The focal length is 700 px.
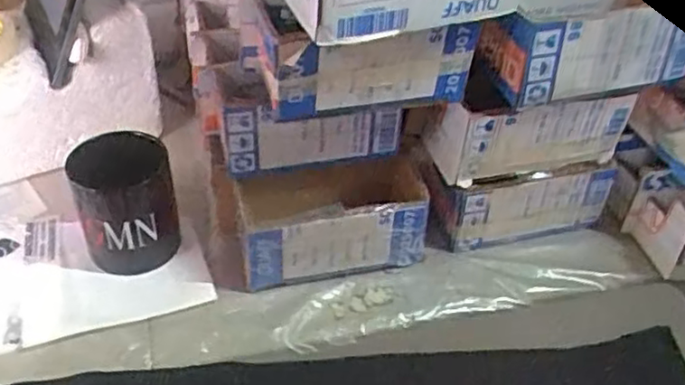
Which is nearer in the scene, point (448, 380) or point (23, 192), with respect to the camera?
point (448, 380)

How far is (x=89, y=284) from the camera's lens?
0.593 metres

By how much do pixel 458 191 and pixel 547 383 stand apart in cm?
23.5

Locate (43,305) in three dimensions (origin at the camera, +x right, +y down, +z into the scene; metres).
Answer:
(-0.245, 0.092, 0.570)

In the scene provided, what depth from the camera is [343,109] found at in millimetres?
525

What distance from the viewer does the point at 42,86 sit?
0.650 meters

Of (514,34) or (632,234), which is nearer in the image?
(514,34)

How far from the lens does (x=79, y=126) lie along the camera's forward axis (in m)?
0.699

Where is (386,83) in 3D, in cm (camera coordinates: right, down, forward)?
(3.2, -8.0, 51.0)

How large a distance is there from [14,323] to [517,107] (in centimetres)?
43.4

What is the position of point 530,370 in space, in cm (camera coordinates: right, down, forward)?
(10.7, 10.1, 39.5)

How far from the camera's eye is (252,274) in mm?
583

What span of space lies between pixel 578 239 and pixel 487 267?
0.331 feet

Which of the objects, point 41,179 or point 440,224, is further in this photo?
point 41,179

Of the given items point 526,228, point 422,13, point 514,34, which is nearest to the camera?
point 422,13

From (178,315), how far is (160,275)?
0.050m

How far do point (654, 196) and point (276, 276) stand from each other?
346 mm

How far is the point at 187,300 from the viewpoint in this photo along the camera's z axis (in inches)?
22.95

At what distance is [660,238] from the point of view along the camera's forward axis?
2.041 feet

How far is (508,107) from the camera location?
0.543 metres

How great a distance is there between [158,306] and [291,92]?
216mm

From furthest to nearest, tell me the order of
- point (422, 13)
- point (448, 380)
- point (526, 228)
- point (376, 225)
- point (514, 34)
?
point (526, 228) → point (376, 225) → point (514, 34) → point (422, 13) → point (448, 380)

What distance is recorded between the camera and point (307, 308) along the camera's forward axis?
0.577 m
